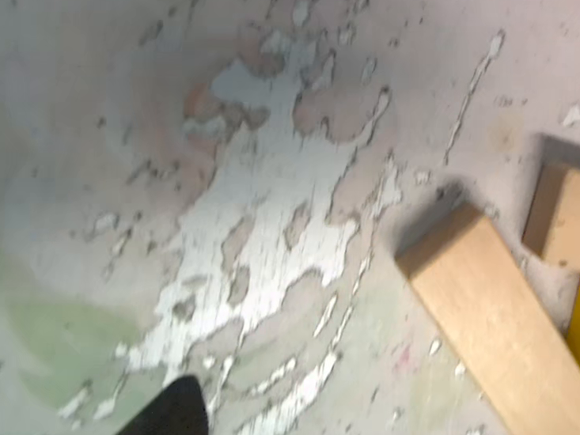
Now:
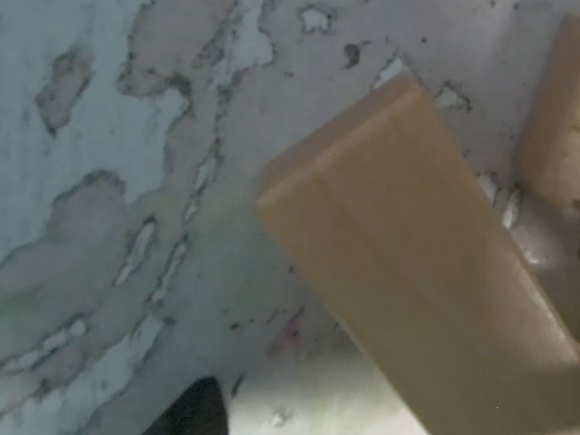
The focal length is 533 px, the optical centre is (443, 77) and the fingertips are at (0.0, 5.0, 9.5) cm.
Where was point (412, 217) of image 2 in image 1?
[483, 277]
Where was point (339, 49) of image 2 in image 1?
[433, 190]
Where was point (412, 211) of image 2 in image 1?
[483, 274]
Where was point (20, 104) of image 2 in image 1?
[275, 235]
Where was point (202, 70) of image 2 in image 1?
[366, 208]
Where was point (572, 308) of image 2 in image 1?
[558, 326]
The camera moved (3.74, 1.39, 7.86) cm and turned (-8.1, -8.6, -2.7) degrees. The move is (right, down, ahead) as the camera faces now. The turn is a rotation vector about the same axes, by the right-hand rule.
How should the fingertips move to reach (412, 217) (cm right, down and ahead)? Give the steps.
Same point in image 1: (483, 277)
Lens distortion: small
Corrected for the turn = (483, 277) rotated by (8.1, 8.6, 2.7) degrees = (554, 201)
Disparity in x = 554 - 412 = 142 px
Pixels from centre = 554 - 443 = 111 px
Depth = (focal length * move right - pixels from centre * move ahead) / disparity = (533 * 3.74 - 111 * 7.86) / 142 = (1993.42 - 872.46) / 142 = 1120.96 / 142 = 7.9 cm
Right of the camera ≈ -0.5 cm
Down from the camera ≈ 1.9 cm
Offset = (right, down, depth) - fingertips = (-0.5, 1.9, 7.9) - (0.0, 5.0, 9.5) = (-0.5, -3.1, -1.6) cm
Between the fingers? no
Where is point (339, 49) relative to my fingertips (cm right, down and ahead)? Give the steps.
Same point in image 1: (433, 190)
Lens distortion: small
Corrected for the turn = (433, 190) rotated by (8.1, 8.6, 2.7) degrees = (509, 115)
Disparity in x = 509 - 339 = 170 px
Pixels from centre = 509 - 443 = 66 px
Depth = (focal length * move right - pixels from centre * move ahead) / disparity = (533 * 3.74 - 66 * 7.86) / 170 = (1993.42 - 518.76) / 170 = 1474.66 / 170 = 8.7 cm
Right of the camera = (x - centre x) * depth / focal length = (339 - 443) * 8.7 / 533 = -1.7 cm
Down from the camera = (y - centre y) * depth / focal length = (49 - 77) * 8.7 / 533 = -0.5 cm
Offset = (right, down, depth) - fingertips = (-1.7, -0.5, 8.7) - (0.0, 5.0, 9.5) = (-1.7, -5.5, -0.8) cm
Between the fingers? no
